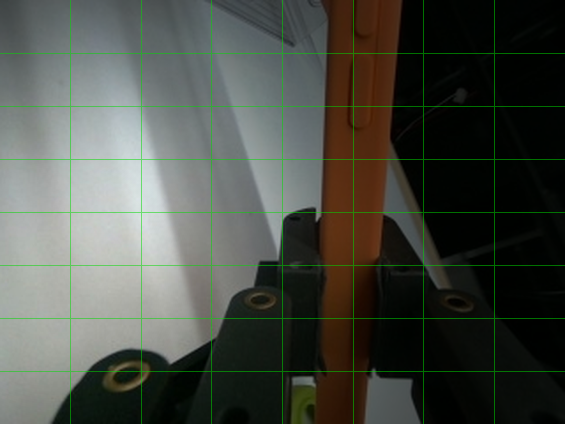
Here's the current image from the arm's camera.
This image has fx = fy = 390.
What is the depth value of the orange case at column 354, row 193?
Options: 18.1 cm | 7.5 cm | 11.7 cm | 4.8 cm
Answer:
7.5 cm
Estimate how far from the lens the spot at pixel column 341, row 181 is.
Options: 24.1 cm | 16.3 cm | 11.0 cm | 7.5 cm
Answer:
7.5 cm
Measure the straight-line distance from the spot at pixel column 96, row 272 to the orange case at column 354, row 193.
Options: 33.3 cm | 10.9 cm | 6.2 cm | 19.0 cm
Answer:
10.9 cm
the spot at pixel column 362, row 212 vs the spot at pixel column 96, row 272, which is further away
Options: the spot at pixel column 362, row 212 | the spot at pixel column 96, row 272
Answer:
the spot at pixel column 96, row 272
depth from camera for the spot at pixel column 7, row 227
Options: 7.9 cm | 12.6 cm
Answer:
12.6 cm
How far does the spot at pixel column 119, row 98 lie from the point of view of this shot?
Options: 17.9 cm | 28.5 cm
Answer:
17.9 cm
